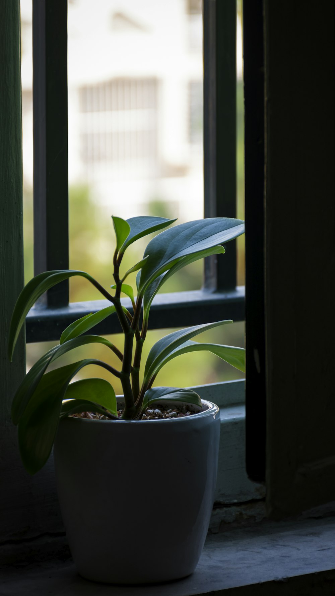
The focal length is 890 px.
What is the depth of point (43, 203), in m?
0.88
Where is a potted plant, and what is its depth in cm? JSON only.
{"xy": [134, 431], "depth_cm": 67.0}
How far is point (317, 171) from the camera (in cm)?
64.2
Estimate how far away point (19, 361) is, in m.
0.76
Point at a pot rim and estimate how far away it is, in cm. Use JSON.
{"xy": [202, 414], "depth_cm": 69.5}
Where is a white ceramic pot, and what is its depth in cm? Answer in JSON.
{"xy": [137, 493], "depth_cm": 67.3}
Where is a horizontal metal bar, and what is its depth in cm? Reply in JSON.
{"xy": [158, 320], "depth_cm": 95.4}
